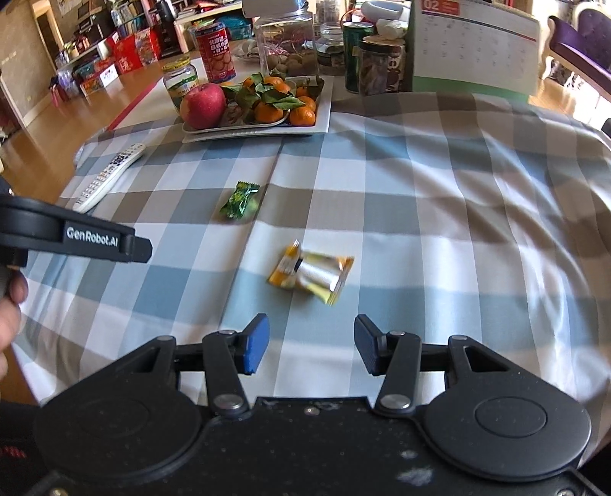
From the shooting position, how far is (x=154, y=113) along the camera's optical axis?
549 mm

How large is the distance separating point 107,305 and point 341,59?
62.0cm

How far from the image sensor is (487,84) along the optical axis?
0.357m

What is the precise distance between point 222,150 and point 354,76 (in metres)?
0.279

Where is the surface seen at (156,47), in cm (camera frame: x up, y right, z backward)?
(190.9, -148.0, -186.8)

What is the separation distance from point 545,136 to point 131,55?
10.259ft

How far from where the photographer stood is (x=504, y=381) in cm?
5.5

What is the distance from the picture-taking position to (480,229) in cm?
29.5

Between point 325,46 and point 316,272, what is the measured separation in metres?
0.538

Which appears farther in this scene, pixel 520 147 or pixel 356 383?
pixel 520 147

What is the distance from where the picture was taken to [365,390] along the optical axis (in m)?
0.217

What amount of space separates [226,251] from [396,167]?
9.48 inches

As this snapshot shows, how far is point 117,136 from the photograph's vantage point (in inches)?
20.22

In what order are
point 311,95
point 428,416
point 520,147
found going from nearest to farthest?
point 428,416 < point 520,147 < point 311,95

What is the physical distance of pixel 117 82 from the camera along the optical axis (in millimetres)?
1900

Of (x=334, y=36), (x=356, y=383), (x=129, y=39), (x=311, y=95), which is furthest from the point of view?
(x=129, y=39)

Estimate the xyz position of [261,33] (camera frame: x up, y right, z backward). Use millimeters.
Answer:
(449, -108, -456)

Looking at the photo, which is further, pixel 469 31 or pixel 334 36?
pixel 334 36

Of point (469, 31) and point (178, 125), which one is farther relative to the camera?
point (178, 125)

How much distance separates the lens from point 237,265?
0.292 m

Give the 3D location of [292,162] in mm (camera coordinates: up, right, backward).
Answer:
(121, -29, -379)

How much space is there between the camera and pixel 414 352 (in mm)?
77

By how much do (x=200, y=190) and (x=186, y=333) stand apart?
0.202 m
